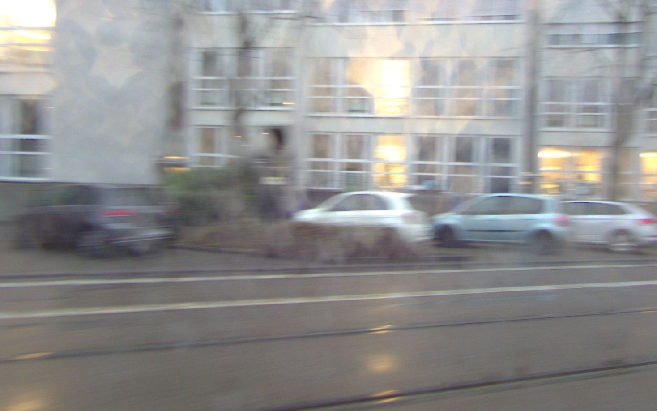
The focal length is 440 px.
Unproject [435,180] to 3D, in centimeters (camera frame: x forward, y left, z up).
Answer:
(2229, -545, 121)

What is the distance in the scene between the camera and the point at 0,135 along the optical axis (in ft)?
52.3

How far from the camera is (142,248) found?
31.4 feet

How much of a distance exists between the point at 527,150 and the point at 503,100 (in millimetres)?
5458

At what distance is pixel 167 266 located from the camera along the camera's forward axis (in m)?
7.82

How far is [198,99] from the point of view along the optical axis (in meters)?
22.8

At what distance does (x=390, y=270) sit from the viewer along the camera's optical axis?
964cm

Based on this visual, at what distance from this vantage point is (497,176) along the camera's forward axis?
856 inches

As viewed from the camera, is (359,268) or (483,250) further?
(483,250)

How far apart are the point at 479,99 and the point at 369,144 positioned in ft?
19.3

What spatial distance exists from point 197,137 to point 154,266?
16.2 meters

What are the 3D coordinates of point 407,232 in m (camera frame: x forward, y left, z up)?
(10.81, -1.95, -0.63)

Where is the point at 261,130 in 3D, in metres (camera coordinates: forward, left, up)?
(21.69, 3.29, 3.58)

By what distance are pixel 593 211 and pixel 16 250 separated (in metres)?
14.4

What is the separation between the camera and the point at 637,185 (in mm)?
25956

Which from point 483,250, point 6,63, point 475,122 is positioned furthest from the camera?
point 475,122

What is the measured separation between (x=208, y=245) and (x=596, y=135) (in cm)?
2336

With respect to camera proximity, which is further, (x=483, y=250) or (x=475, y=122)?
(x=475, y=122)

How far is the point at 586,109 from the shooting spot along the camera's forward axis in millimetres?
24607

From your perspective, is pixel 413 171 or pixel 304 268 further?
pixel 413 171

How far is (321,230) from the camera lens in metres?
9.71

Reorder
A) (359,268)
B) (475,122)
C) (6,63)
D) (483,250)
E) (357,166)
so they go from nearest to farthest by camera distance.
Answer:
(359,268) → (483,250) → (6,63) → (475,122) → (357,166)

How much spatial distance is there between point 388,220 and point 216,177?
7358mm
